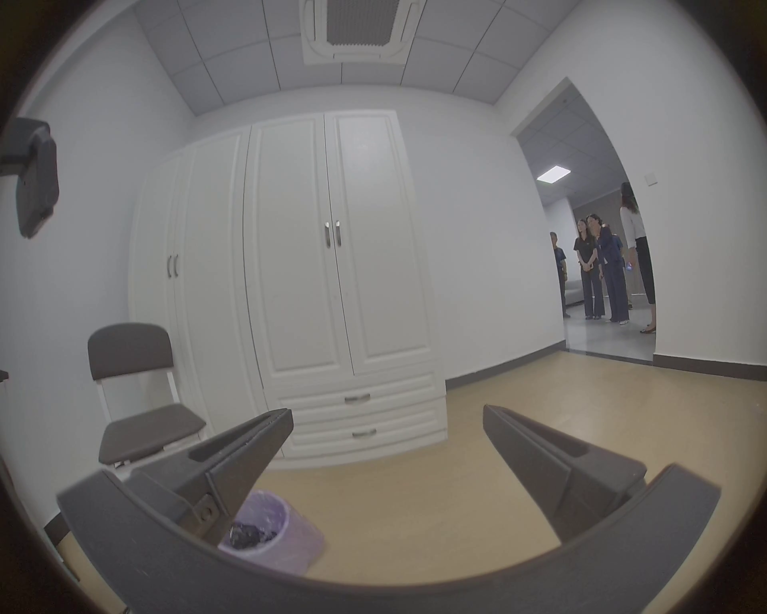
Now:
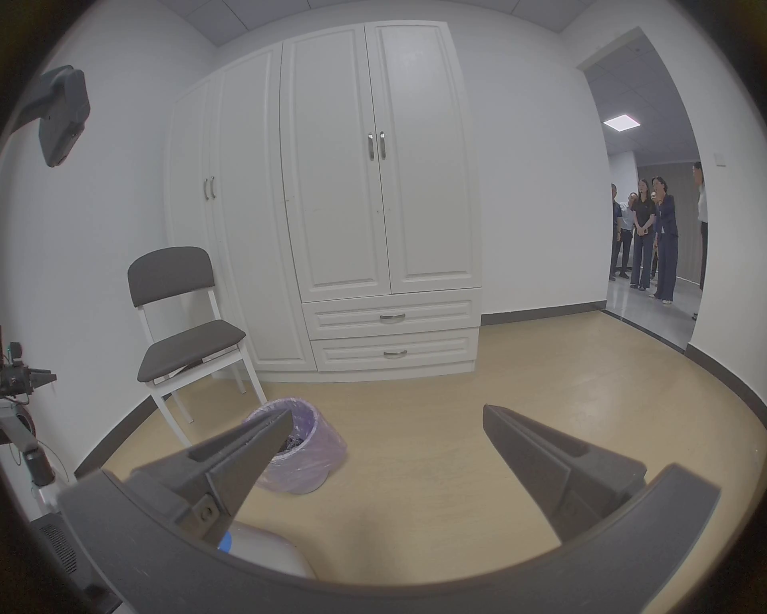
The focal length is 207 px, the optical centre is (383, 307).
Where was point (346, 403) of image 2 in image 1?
[319, 490]
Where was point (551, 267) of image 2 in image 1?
[505, 323]
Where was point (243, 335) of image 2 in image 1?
[204, 423]
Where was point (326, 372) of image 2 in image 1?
[294, 458]
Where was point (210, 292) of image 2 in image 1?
[169, 373]
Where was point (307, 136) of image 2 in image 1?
[268, 223]
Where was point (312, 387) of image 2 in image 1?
[280, 475]
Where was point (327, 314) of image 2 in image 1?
[290, 399]
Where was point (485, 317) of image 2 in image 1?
[450, 382]
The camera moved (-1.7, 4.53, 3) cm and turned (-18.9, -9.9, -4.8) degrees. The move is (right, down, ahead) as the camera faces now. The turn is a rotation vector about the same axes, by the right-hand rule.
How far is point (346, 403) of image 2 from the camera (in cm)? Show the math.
Match in image 1: (319, 490)
Lens distortion: too large to triangulate
Depth ≈ 88.1 cm
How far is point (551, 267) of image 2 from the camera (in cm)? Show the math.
Match in image 1: (505, 323)
Lens distortion: too large to triangulate
Depth ≈ 134.0 cm
